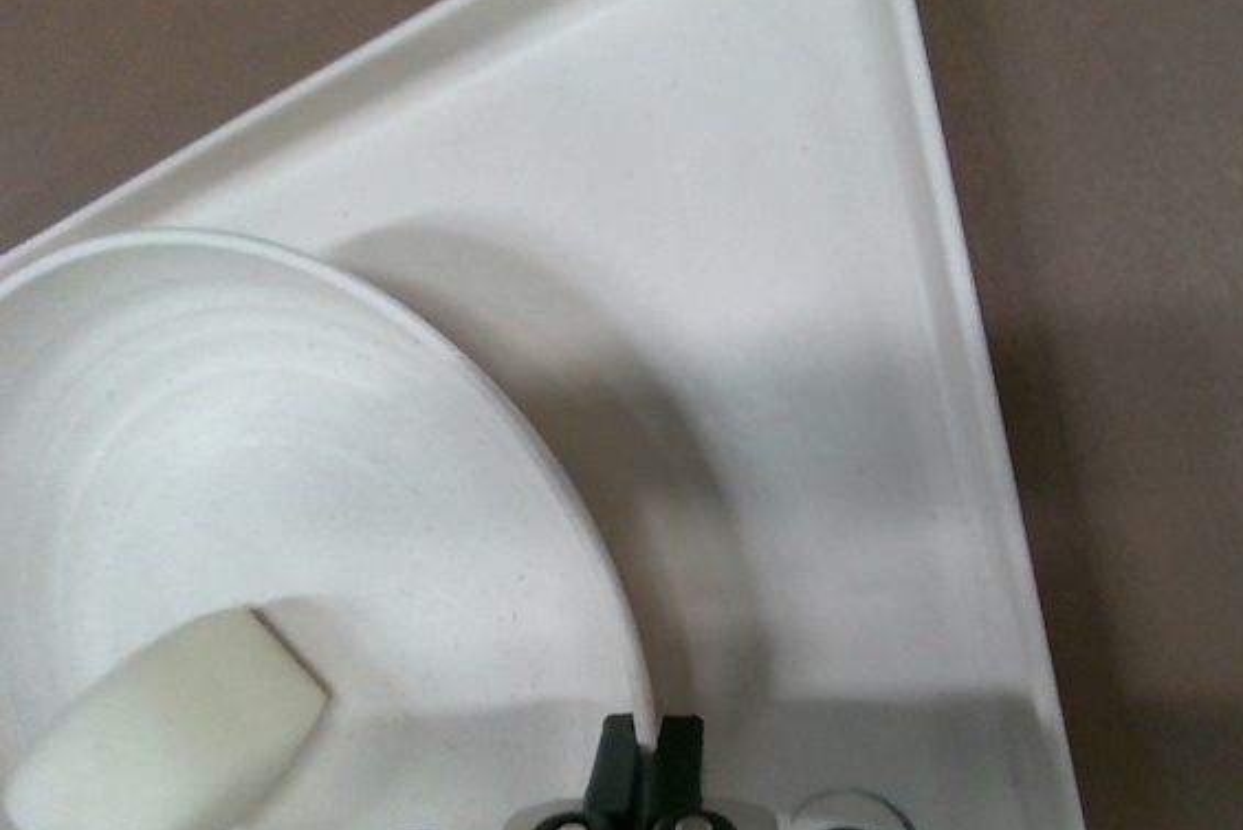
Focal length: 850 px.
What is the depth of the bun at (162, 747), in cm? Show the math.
Physical size ~ 4.1 cm
Endpoints: (101, 681), (235, 827)
Size in pixels = sqrt((235 - 101)**2 + (827 - 681)**2) = 198 px
Depth = focal length * physical size / size in pixels = 850 * 4.1 / 198 = 17.6 cm
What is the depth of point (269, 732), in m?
0.183
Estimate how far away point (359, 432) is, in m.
0.176
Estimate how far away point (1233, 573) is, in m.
0.124
